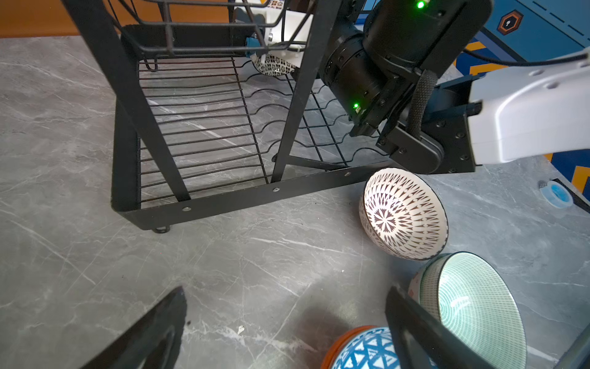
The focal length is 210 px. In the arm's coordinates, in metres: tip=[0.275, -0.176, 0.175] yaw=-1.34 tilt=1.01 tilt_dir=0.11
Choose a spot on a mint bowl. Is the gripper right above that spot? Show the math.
Mint bowl: at (478, 307)
Spot straight below the gripper: (257, 306)
Offset right in the picture: about 0.259 m
Offset up in the picture: about -0.002 m
Picture right, in the arm's axes = (cos(yaw), sin(yaw)) = (cos(-1.34), sin(-1.34)) = (0.229, -0.973)
Picture up, in the arm's axes = (-sin(yaw), cos(yaw)) = (0.973, 0.229)
Move = offset right * picture right + offset up * picture up = 0.259 * (0.229, -0.973) + (-0.002) * (0.973, 0.229) = (0.057, -0.252) m
Goal = tip + move = (0.275, -0.176) + (0.057, -0.252) = (0.332, -0.428) m
Length of the move = sqrt(0.057^2 + (-0.252)^2) = 0.258 m
Lined up (within 0.02 m)? 0.258 >= 0.02, so no
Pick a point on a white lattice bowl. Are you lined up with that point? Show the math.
White lattice bowl: at (403, 214)
Spot straight below the gripper: (257, 306)
Offset right in the picture: about 0.204 m
Offset up in the picture: about 0.108 m
Picture right, in the arm's axes = (cos(yaw), sin(yaw)) = (cos(-1.34), sin(-1.34)) = (0.229, -0.973)
Picture up, in the arm's axes = (-sin(yaw), cos(yaw)) = (0.973, 0.229)
Move = offset right * picture right + offset up * picture up = 0.204 * (0.229, -0.973) + 0.108 * (0.973, 0.229) = (0.152, -0.174) m
Goal = tip + move = (0.275, -0.176) + (0.152, -0.174) = (0.427, -0.350) m
Length of the move = sqrt(0.152^2 + (-0.174)^2) = 0.231 m
Lined up (within 0.02 m)? 0.231 >= 0.02, so no
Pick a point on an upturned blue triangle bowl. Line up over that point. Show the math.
Upturned blue triangle bowl: at (367, 351)
Spot straight below the gripper: (257, 306)
Offset right in the picture: about 0.106 m
Offset up in the picture: about -0.037 m
Picture right, in the arm's axes = (cos(yaw), sin(yaw)) = (cos(-1.34), sin(-1.34)) = (0.229, -0.973)
Picture up, in the arm's axes = (-sin(yaw), cos(yaw)) = (0.973, 0.229)
Move = offset right * picture right + offset up * picture up = 0.106 * (0.229, -0.973) + (-0.037) * (0.973, 0.229) = (-0.012, -0.112) m
Goal = tip + move = (0.275, -0.176) + (-0.012, -0.112) = (0.263, -0.288) m
Length of the move = sqrt((-0.012)^2 + (-0.112)^2) = 0.113 m
Lined up to begin with (within 0.02 m)? 0.113 >= 0.02, so no
